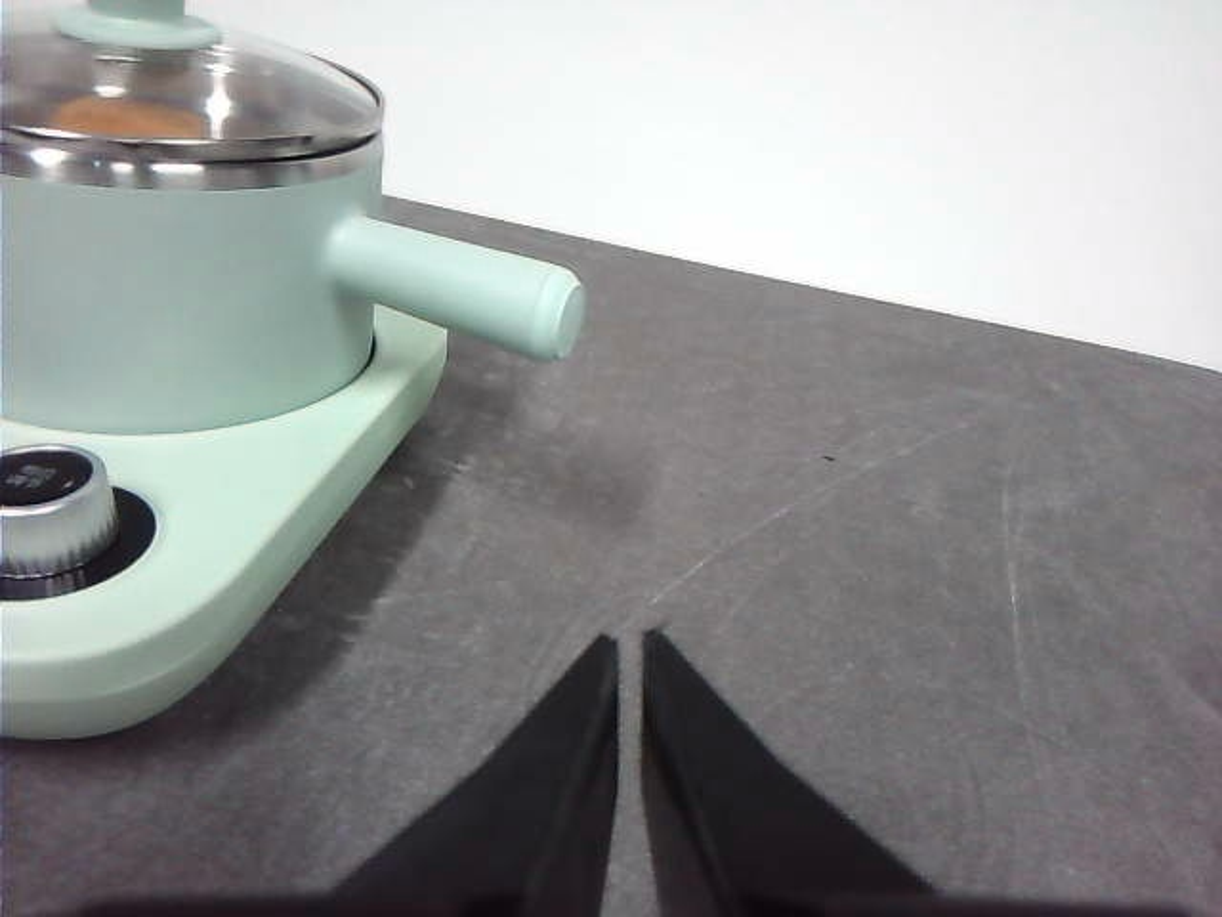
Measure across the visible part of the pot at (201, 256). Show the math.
Physical size ≈ 12.5 cm
Edges: (290, 52), (293, 409)
Size in the image = √((293 - 290)² + (409 - 52)²) = 357 px
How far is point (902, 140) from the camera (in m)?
0.651
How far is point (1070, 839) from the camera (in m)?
0.273
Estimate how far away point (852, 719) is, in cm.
30.1
